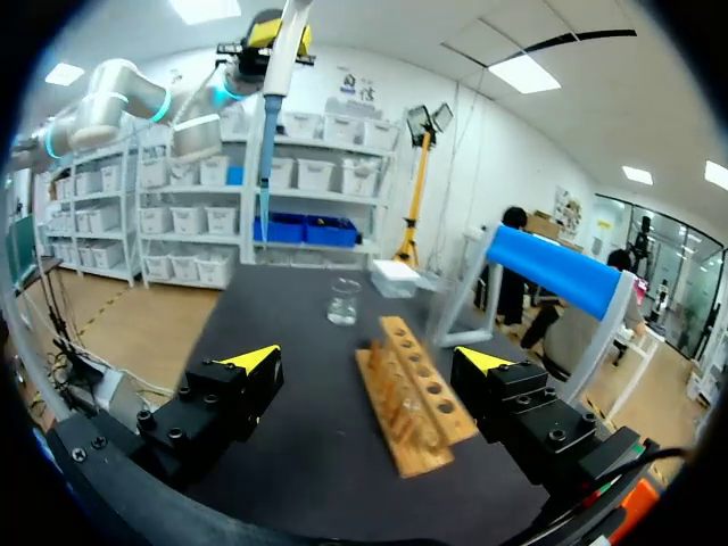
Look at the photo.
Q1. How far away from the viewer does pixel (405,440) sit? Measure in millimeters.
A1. 234 millimeters

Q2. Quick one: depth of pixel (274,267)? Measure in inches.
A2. 29.3 inches

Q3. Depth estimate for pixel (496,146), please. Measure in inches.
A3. 102.1 inches

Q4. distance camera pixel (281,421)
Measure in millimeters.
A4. 250 millimeters

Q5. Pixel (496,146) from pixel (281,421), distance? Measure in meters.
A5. 3.468 meters

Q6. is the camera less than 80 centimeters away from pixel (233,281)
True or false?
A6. true

